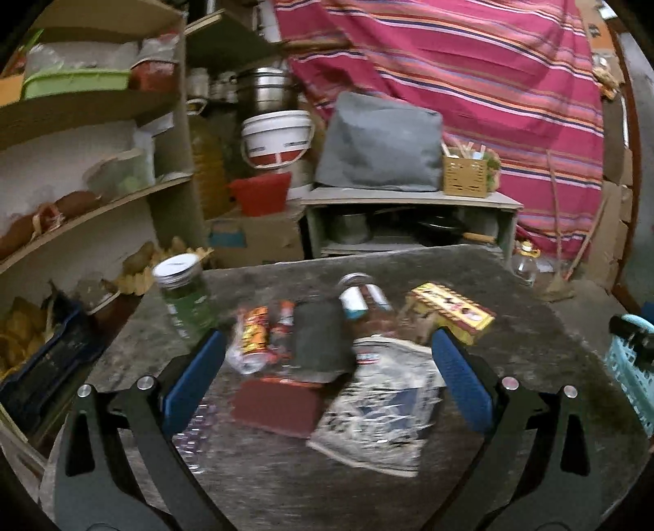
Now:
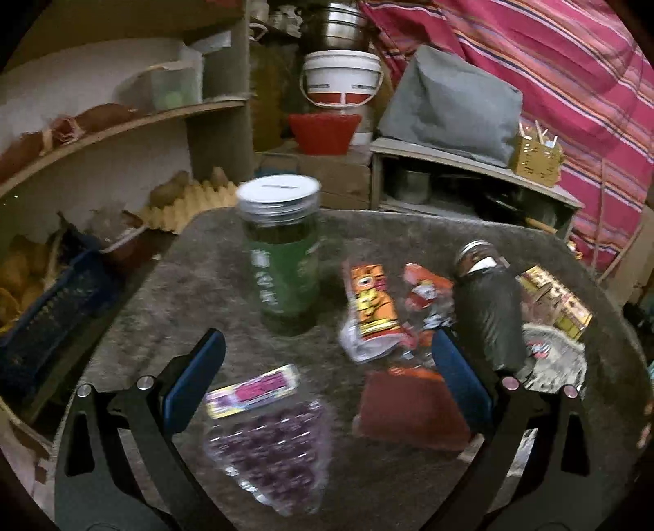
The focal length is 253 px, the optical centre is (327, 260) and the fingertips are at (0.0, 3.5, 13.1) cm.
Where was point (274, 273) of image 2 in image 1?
[181, 317]
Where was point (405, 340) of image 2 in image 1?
[270, 357]
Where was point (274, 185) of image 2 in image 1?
[173, 262]
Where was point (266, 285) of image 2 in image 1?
[179, 325]
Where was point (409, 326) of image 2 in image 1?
[274, 347]
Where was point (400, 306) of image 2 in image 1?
[271, 334]
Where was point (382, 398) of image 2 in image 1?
[249, 396]
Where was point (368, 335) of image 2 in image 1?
[244, 354]
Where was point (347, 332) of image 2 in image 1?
[232, 354]
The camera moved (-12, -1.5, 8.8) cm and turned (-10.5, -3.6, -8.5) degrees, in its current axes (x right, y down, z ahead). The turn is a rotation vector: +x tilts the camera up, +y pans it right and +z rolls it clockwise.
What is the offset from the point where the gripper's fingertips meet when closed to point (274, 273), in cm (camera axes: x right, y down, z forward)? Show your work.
Match in image 1: (181, 317)
Lens distortion: too large to triangulate
Depth ≈ 17.9 cm
Right of the camera = (x - centre x) × depth / focal length = (274 - 327) × 17.9 / 253 = -3.7 cm
Down from the camera = (y - centre y) × depth / focal length = (273 - 260) × 17.9 / 253 = 0.9 cm
Offset = (right, down, depth) - fingertips = (-3.7, 0.9, 17.9) - (0.0, 3.5, 13.1) = (-3.7, -2.6, 4.8) cm
Would the fingertips close on that exact spot? no
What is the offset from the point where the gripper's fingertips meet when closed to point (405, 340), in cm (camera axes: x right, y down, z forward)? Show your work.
Match in image 1: (270, 357)
Lens distortion: too large to triangulate
Depth ≈ 18.8 cm
Right of the camera ≈ 6.3 cm
Down from the camera ≈ 6.4 cm
Offset = (right, down, depth) - fingertips = (6.3, 6.4, 18.8) - (0.0, 3.5, 13.1) = (6.3, 2.9, 5.7) cm
Would the fingertips close on that exact spot? no
